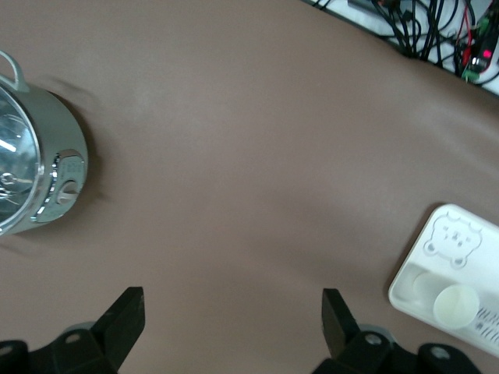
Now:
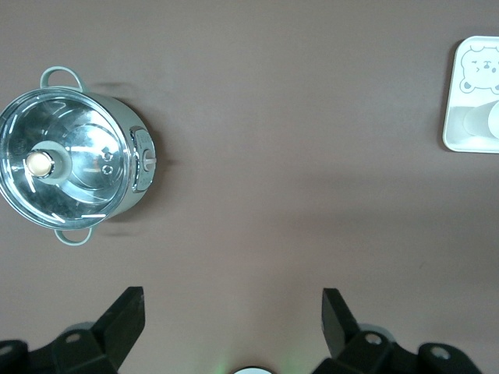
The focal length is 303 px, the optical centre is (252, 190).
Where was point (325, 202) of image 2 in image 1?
[248, 304]
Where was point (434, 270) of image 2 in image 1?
out of view
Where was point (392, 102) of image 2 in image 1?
[355, 233]
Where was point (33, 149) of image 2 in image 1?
out of view
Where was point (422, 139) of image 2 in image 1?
[370, 280]
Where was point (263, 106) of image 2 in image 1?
[225, 181]
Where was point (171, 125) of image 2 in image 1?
[119, 157]
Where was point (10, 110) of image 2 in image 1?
out of view
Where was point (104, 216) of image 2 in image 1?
out of view
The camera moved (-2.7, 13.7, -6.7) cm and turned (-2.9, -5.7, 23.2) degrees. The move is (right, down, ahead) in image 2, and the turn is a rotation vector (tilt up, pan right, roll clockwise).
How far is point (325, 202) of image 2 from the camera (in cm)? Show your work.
In image 1: (248, 304)
Lens distortion: small
With the camera's turn undone = (248, 304) rotated by (2.9, 5.7, -23.2) degrees = (319, 275)
Parallax in y = 275 - 202 = 73 px
Pixels from centre = 275 - 190 = 85 px
Depth = (focal length * move down - pixels from centre * move ahead) / parallax = (303 * 13.7 - 85 * (-6.7)) / 73 = (4151.1 - (-569.5)) / 73 = 4720.6 / 73 = 64.7 cm
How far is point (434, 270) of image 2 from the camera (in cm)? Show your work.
In image 1: out of view, so can't triangulate
Depth ≈ 66.8 cm
